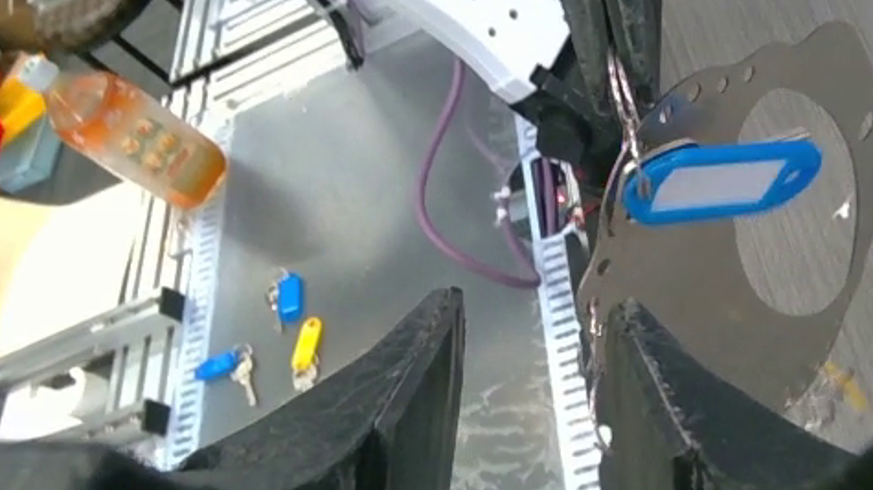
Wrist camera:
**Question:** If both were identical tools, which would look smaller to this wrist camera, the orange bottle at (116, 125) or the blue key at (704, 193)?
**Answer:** The orange bottle

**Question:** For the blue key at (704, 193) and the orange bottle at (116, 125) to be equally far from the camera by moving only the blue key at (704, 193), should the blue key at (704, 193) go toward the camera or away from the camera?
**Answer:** Away from the camera

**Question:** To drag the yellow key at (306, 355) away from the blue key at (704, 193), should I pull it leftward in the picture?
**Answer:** Yes

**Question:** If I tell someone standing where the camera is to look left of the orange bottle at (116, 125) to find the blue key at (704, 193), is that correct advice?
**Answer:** No

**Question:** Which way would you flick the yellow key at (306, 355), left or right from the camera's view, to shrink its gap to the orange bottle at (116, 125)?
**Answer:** Left

